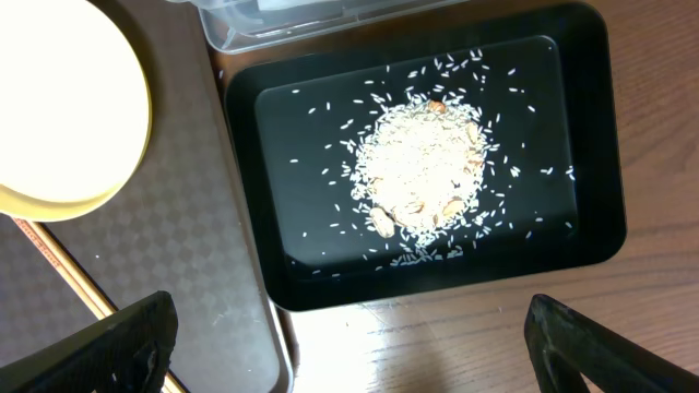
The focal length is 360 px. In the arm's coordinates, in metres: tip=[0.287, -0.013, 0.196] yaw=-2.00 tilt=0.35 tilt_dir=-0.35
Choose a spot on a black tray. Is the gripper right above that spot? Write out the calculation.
Black tray: at (547, 43)
Going straight down, the gripper lands at: (354, 217)
Gap right in the picture ~ 0.151 m
Gap up in the picture ~ 0.141 m
Picture right, in the arm's axes = (cos(yaw), sin(yaw)) = (cos(-2.00), sin(-2.00)) = (-0.416, -0.909)
Picture up, in the arm's axes = (-sin(yaw), cos(yaw)) = (0.909, -0.416)
Move = gap right * picture right + gap up * picture up = 0.151 * (-0.416, -0.909) + 0.141 * (0.909, -0.416) = (0.065, -0.196) m
Goal = tip + move = (0.287, -0.013) + (0.065, -0.196) = (0.352, -0.209) m
Length of the move = sqrt(0.065**2 + (-0.196)**2) = 0.206 m
Lined up (within 0.02 m)? 0.206 >= 0.02, so no
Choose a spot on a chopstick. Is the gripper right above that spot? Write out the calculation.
Chopstick: at (49, 247)
Going straight down, the gripper lands at: (354, 217)
Gap right in the picture ~ -0.271 m
Gap up in the picture ~ -0.030 m
Picture right, in the arm's axes = (cos(yaw), sin(yaw)) = (cos(-2.00), sin(-2.00)) = (-0.416, -0.909)
Picture up, in the arm's axes = (-sin(yaw), cos(yaw)) = (0.909, -0.416)
Move = gap right * picture right + gap up * picture up = -0.271 * (-0.416, -0.909) + (-0.030) * (0.909, -0.416) = (0.085, 0.259) m
Goal = tip + move = (0.287, -0.013) + (0.085, 0.259) = (0.372, 0.246) m
Length of the move = sqrt(0.085**2 + 0.259**2) = 0.273 m
Lined up (within 0.02 m)? 0.273 >= 0.02, so no
